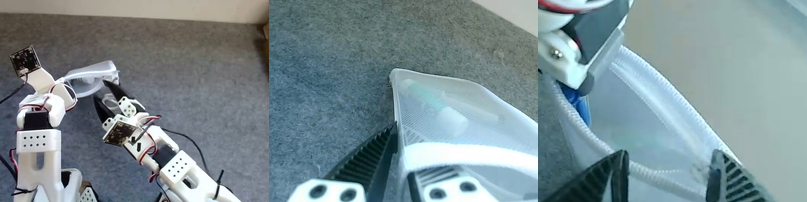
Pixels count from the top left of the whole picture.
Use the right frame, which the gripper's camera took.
Can you tell how far the surface at (737, 153) is from the camera?

about 508 mm

Given 290 mm, is the surface at (727, 31) nearer the camera than that?

no

What depth does the camera see the surface at (664, 41) at?

about 579 mm

